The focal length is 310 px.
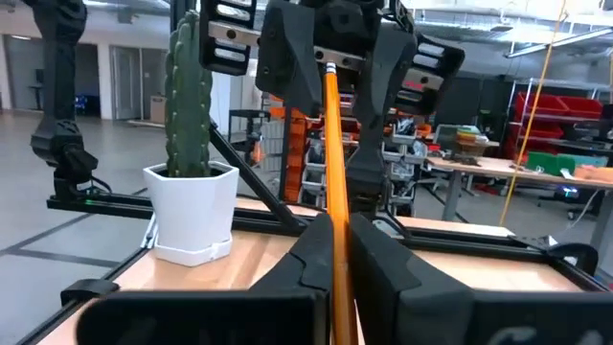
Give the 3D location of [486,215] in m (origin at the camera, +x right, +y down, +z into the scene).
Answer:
(1.876, 0.433, 3.235)

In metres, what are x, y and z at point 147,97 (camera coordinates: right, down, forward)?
(-2.603, -1.248, 5.005)

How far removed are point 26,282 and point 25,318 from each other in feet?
1.10

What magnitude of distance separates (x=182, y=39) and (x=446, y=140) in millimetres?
2529

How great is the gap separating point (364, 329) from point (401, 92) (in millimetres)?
201

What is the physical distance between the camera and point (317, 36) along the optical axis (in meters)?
0.21

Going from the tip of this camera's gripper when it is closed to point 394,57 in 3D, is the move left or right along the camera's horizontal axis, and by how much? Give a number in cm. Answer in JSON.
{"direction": "right", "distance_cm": 4.4}

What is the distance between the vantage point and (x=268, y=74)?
20.2 cm

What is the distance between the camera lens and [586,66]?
171.15 inches

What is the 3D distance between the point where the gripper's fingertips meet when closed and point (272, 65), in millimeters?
130

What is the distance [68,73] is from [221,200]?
1.247 ft

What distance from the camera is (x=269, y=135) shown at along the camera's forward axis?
2720 millimetres

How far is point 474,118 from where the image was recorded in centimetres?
443.8

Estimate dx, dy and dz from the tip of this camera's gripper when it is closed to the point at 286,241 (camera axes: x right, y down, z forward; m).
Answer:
(-0.050, 0.110, 0.474)

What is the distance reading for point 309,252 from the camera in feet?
0.24

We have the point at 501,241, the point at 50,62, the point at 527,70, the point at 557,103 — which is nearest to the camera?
the point at 50,62

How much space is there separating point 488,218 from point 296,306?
3.65 meters

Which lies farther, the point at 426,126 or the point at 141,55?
the point at 141,55

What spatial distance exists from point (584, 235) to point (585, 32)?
3.10 meters

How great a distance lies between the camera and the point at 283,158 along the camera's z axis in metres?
2.58

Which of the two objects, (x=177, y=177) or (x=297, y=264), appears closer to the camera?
(x=297, y=264)

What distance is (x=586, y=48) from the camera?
4315 mm

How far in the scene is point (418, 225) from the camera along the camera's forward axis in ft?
2.27

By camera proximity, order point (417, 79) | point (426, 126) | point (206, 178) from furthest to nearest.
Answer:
point (426, 126) → point (206, 178) → point (417, 79)

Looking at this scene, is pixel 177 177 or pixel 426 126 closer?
pixel 177 177

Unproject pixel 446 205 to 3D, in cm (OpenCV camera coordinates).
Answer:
(113.1, 25.7, 250.9)

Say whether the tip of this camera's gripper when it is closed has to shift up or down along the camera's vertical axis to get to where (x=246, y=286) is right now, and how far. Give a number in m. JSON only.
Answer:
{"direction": "down", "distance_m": 0.140}
